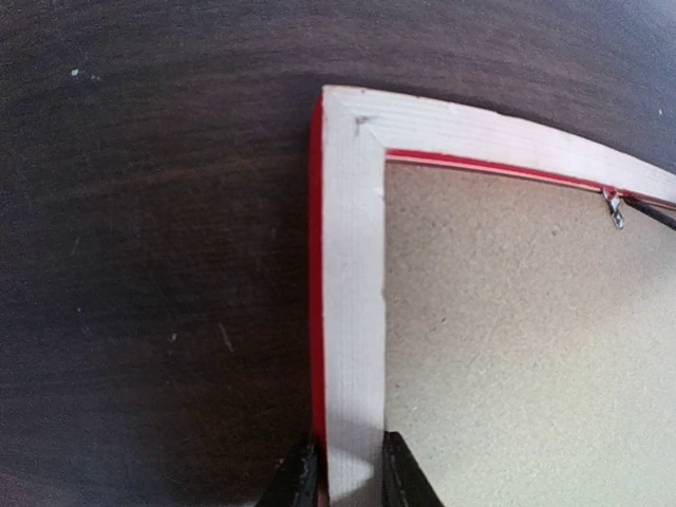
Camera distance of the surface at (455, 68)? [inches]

Roughly 4.4in

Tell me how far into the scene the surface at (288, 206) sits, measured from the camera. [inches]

Roughly 3.9in

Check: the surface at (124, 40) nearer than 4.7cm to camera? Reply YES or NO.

NO

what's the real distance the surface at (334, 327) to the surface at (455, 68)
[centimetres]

Roughly 10.1cm

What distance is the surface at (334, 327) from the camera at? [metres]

Roughly 0.080m

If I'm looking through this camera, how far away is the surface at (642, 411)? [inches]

Roughly 5.0in

